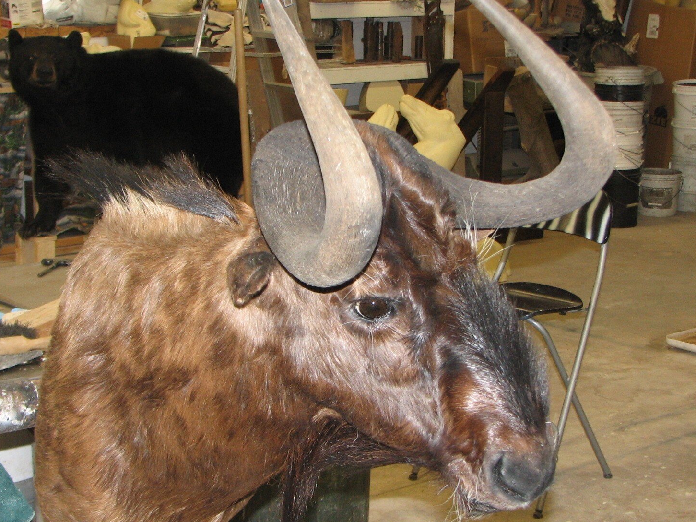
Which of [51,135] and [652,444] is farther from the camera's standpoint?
[51,135]

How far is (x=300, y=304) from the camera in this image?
4.37 ft

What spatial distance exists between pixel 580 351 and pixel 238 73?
167cm

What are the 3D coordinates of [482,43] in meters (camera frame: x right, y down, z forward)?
(1.22, -1.96, 8.49)

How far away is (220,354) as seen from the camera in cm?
136

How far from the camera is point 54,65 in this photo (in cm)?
546

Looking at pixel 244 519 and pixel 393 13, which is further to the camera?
pixel 393 13

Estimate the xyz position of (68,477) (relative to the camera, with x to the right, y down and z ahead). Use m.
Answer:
(-0.43, 0.34, 1.45)

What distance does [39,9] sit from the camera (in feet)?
22.1

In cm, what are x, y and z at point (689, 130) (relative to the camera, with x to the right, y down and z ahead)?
(300, -114, 826)

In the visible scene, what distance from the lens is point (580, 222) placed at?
133 inches

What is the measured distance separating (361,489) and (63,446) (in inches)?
57.4

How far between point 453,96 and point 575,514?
5.11 m

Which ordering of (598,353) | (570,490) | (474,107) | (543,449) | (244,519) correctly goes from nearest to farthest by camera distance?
(543,449) < (244,519) < (570,490) < (598,353) < (474,107)

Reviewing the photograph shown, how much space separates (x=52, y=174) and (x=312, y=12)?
19.3 feet

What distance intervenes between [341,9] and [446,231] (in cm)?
637

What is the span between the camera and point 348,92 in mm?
8399

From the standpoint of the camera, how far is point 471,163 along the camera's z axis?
7890 mm

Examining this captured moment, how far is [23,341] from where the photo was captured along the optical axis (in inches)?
86.9

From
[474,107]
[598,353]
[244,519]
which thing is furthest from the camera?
[474,107]

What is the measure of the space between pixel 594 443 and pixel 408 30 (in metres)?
6.00

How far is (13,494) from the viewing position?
1.39m
